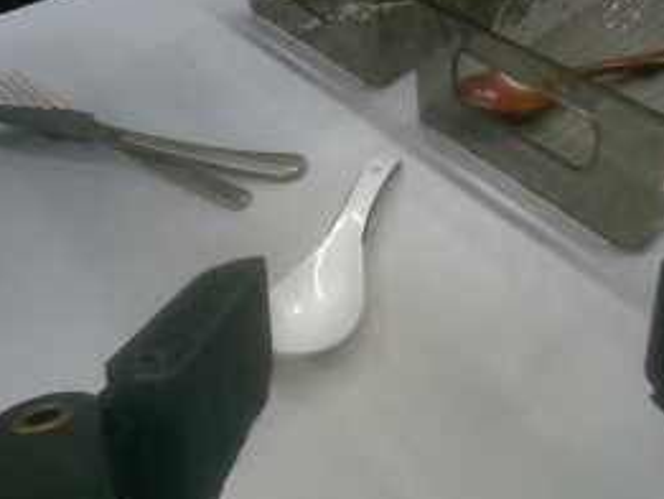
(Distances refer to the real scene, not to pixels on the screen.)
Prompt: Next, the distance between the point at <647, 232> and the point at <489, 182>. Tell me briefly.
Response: Close to 84 millimeters.

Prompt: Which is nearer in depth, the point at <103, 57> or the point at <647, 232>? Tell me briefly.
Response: the point at <647, 232>

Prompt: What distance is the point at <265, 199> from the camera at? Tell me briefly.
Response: About 301 millimeters from the camera.

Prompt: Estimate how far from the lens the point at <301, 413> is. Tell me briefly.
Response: I'd estimate 221 millimeters.

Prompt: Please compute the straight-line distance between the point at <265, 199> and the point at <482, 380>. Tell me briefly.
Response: ~149 millimeters

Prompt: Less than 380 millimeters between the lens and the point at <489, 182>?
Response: Yes.

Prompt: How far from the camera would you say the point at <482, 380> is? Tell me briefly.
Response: Around 216 millimeters.

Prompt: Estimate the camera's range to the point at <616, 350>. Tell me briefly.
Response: Estimated at 214 millimeters.

